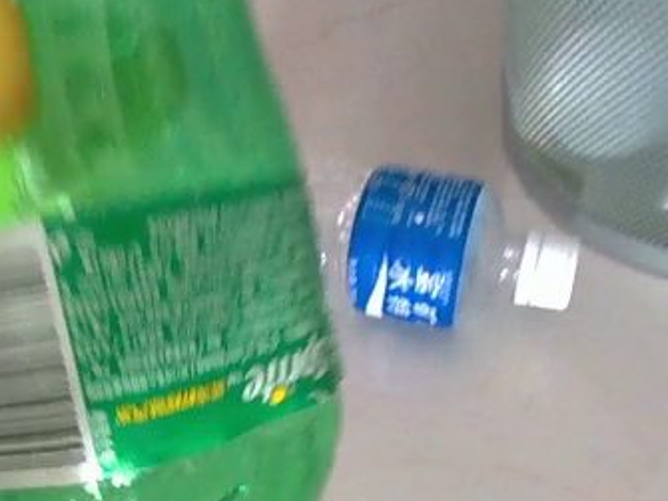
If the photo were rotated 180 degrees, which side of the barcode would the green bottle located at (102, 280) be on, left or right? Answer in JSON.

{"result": "left"}

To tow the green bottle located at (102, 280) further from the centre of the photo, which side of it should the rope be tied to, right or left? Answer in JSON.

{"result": "left"}

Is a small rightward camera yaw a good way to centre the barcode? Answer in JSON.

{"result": "no"}

